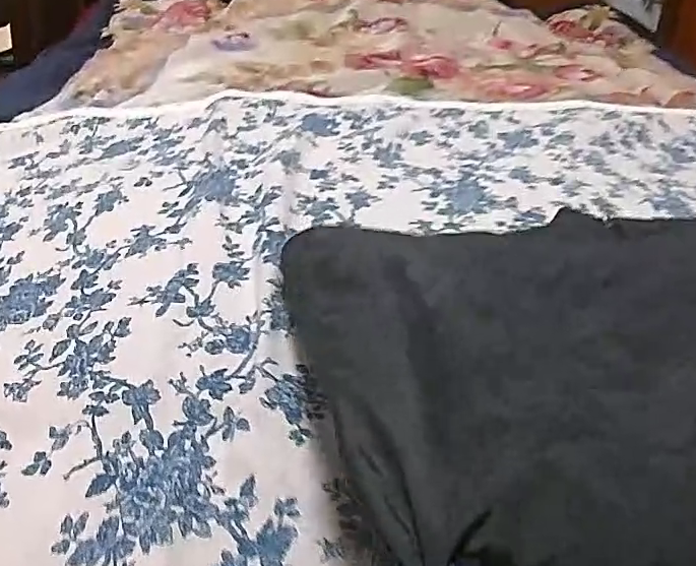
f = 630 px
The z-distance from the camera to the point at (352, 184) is 0.54 metres.
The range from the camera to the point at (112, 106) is 0.76 metres.
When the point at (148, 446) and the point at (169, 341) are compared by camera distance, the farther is the point at (169, 341).
